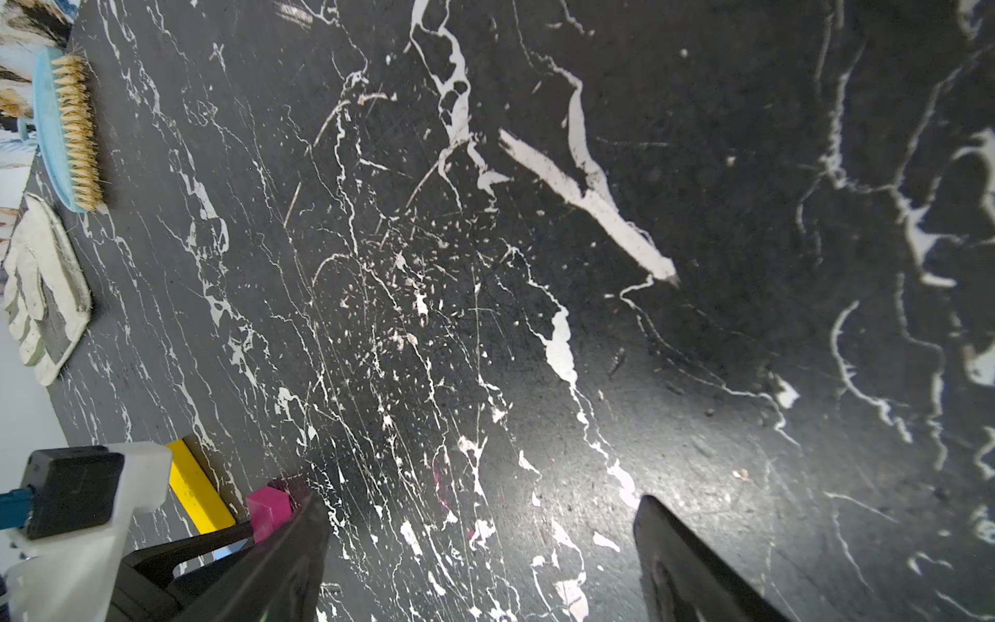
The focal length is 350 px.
Depth reading at the magenta block at (x=271, y=510) (cm)? Return JSON.
=> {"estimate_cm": 24.2}
left or right of the jaws: the yellow bar at (x=202, y=502)
Return JSON.
=> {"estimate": "left"}
How far must you still advance to be level with the yellow bar at (x=202, y=502) (cm)? Return JSON.
=> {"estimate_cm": 13.0}
does the gripper need to shift right to line up with the magenta block at (x=271, y=510)
Return JSON.
=> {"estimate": false}
